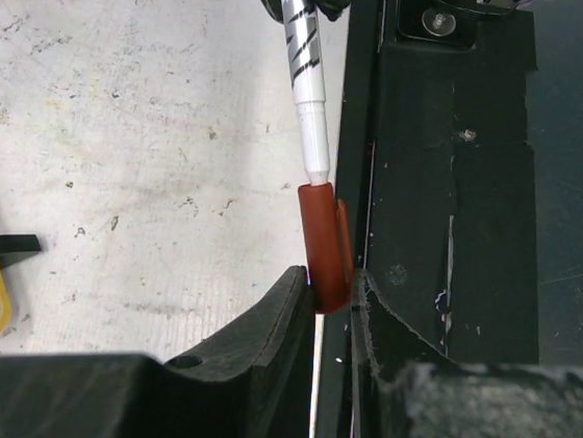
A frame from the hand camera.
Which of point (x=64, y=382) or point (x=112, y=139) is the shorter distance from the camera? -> point (x=64, y=382)
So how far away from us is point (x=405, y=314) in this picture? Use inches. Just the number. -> 12.6
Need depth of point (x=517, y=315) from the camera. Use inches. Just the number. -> 12.5
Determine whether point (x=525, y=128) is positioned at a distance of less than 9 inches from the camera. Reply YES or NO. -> NO
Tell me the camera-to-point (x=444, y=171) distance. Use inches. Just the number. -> 13.7
